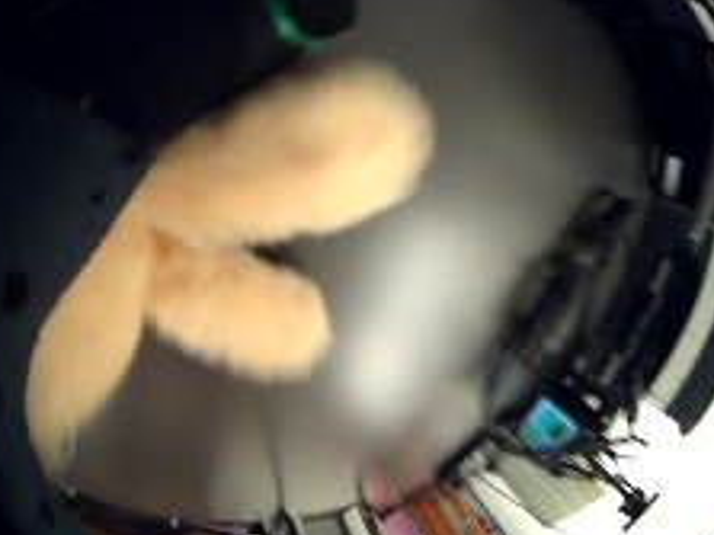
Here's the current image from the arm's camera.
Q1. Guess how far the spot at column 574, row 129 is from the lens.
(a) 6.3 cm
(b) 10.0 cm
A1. (b)

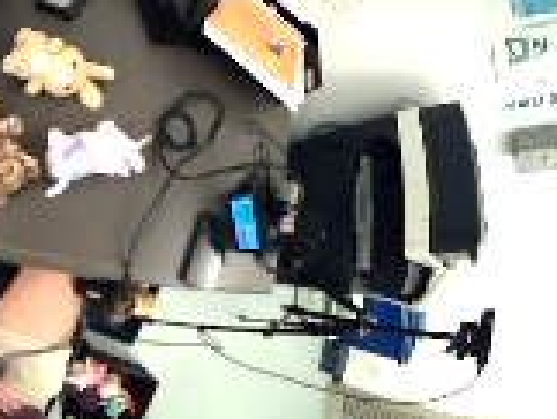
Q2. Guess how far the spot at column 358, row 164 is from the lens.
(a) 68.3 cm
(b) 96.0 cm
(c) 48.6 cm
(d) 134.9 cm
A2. (b)

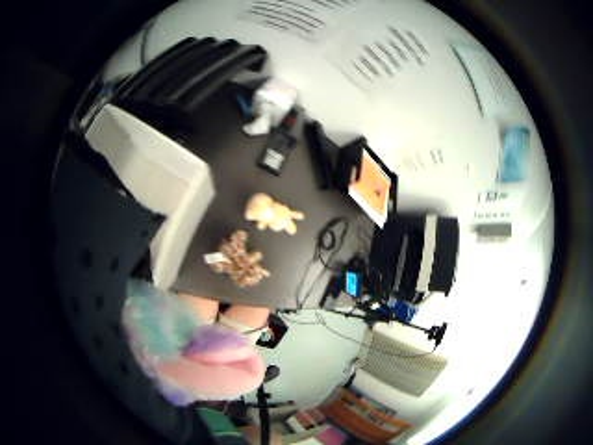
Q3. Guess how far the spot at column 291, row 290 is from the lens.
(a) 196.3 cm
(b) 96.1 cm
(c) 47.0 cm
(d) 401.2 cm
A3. (c)

